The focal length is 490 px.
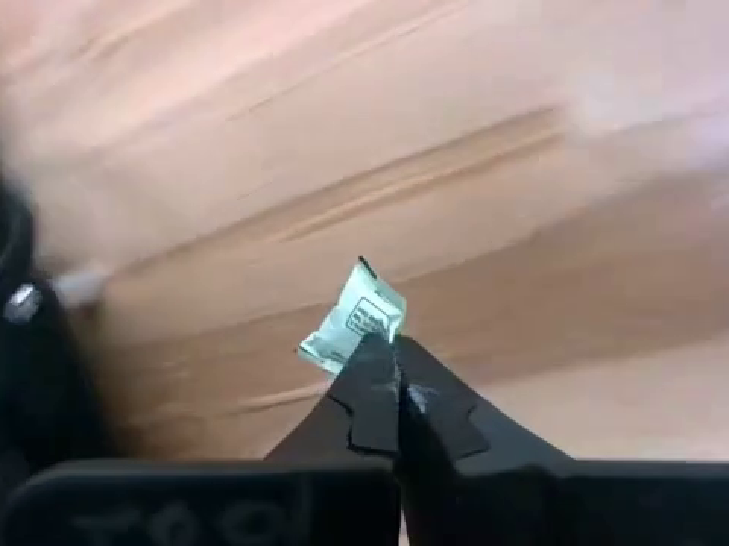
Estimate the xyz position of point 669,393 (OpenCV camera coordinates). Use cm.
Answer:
(7.9, 3.1, 12.9)

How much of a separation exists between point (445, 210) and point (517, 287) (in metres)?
0.028

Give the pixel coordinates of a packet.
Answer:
(350, 348)

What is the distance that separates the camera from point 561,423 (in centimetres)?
13.6

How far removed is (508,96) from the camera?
0.125 m

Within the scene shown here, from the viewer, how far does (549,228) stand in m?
0.128

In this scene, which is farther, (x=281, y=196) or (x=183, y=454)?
(x=183, y=454)

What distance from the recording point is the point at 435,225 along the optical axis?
134mm

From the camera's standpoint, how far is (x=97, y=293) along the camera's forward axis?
6.26 inches

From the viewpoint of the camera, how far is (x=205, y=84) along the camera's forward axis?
0.140 meters

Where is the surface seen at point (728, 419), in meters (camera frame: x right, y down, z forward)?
(0.093, 0.038, 0.127)

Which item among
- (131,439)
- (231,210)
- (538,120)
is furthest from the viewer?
(131,439)

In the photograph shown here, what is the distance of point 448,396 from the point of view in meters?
0.077

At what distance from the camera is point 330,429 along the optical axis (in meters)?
0.064

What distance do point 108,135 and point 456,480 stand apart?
0.470 ft

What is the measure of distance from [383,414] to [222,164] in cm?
10.0

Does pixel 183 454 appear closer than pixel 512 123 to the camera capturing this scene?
No

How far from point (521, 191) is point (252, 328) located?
0.284ft
